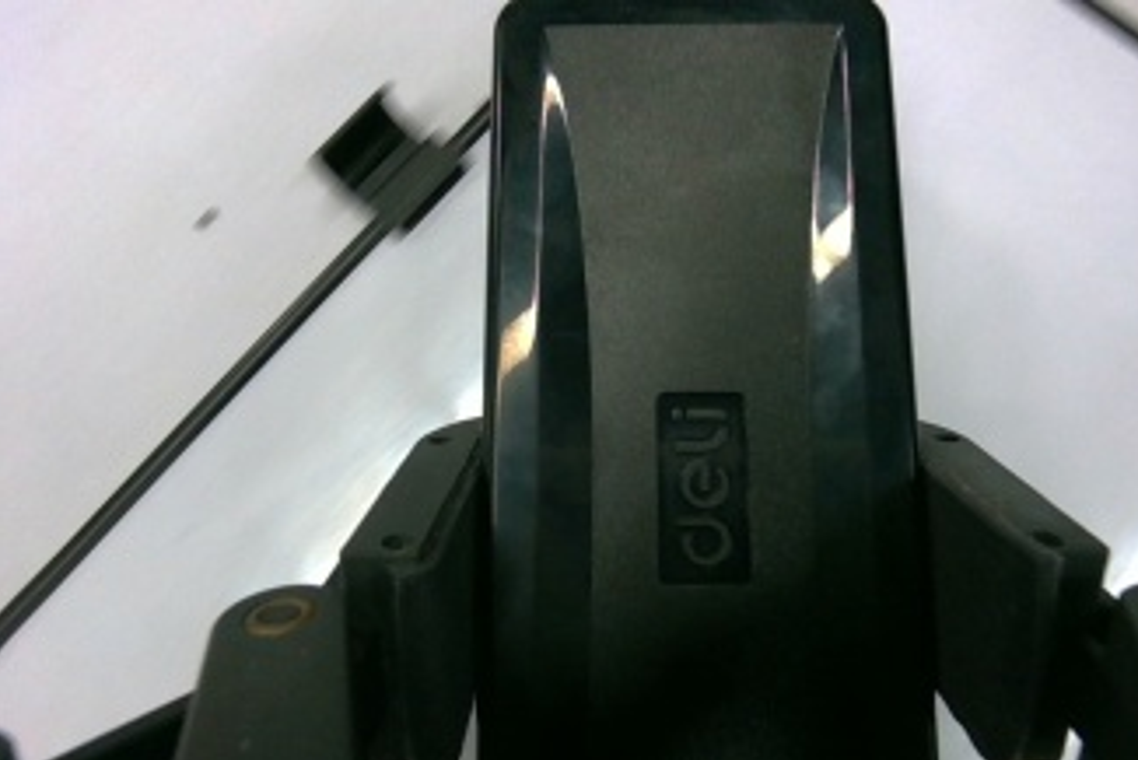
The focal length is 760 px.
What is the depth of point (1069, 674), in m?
0.063
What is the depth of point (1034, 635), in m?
0.062
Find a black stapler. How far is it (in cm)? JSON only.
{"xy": [688, 401], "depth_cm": 8.0}
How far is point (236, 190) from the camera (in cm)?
12.8
